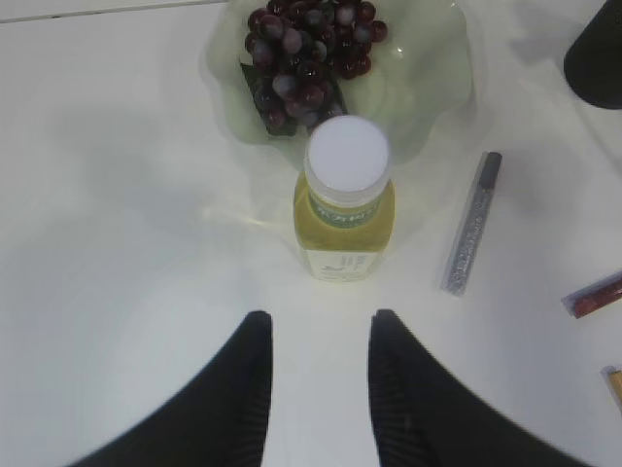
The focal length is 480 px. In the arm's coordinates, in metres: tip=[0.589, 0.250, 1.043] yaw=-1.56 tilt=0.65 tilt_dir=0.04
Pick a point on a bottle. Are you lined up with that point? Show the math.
Bottle: pixel (344, 197)
Going straight down, the gripper lands at: (321, 351)
Gap right in the picture ≈ 0.010 m
Gap up in the picture ≈ 0.067 m
Picture right, in the arm's axes = (cos(yaw), sin(yaw)) = (cos(-1.56), sin(-1.56)) = (0.011, -1.000)
Picture up, in the arm's axes = (-sin(yaw), cos(yaw)) = (1.000, 0.011)
Move = gap right · picture right + gap up · picture up = 0.010 · (0.011, -1.000) + 0.067 · (1.000, 0.011) = (0.067, -0.009) m
Goal = tip + move = (0.589, 0.250) + (0.067, -0.009) = (0.656, 0.241) m
Length of the move = √(0.067² + (-0.009)²) = 0.068 m
Lined up (within 0.02 m)? 0.068 ≥ 0.02, so no
